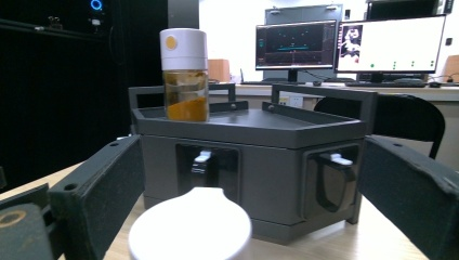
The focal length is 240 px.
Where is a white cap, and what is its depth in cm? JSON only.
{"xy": [184, 46], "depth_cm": 24.0}
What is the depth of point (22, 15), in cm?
114.9
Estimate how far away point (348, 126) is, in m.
0.215
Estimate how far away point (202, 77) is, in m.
0.251
